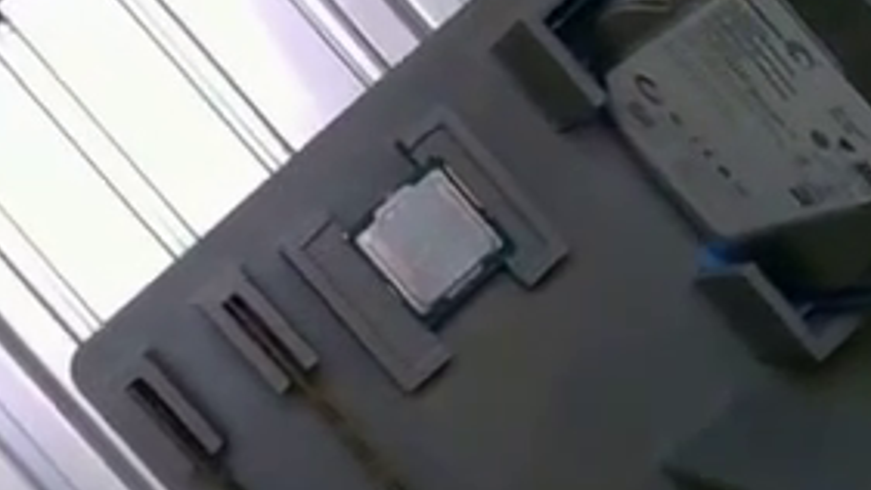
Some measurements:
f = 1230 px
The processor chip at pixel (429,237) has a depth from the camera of 36 cm.
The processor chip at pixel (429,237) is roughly 3 cm across.
